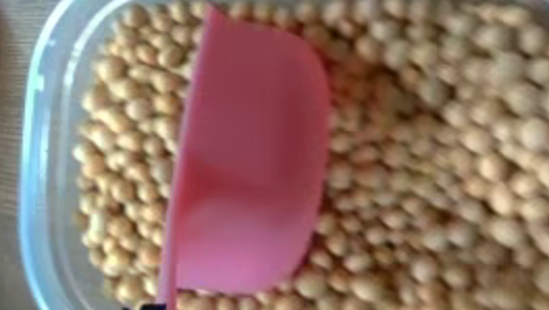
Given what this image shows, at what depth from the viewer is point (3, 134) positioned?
0.313m

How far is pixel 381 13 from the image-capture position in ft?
0.570

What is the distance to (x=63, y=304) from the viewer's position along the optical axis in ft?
0.634

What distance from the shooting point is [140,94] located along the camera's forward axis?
0.664 ft

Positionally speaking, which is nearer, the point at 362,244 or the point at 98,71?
the point at 362,244

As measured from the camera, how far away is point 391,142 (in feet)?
0.580

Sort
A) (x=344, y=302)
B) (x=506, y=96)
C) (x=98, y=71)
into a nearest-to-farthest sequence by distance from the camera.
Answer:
(x=506, y=96) → (x=344, y=302) → (x=98, y=71)

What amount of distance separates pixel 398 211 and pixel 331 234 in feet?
0.059

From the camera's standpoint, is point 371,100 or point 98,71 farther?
point 98,71

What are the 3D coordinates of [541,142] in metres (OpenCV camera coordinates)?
(0.057, -0.003, 0.157)

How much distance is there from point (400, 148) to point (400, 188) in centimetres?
1.0

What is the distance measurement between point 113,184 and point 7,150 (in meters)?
0.133

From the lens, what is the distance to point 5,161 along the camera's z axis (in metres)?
0.312

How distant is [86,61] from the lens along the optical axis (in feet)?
0.659

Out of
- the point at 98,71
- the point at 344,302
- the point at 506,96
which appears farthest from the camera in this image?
the point at 98,71

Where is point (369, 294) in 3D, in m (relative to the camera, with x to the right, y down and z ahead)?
(0.023, 0.034, 0.177)

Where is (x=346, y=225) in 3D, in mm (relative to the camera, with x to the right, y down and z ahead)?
(18, 18, 184)

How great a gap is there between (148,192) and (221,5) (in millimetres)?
59

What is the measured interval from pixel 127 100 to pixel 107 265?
5.0 centimetres

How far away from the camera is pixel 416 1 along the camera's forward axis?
6.65 inches

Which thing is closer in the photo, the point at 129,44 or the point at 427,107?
the point at 427,107

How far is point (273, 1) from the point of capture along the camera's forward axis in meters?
0.184
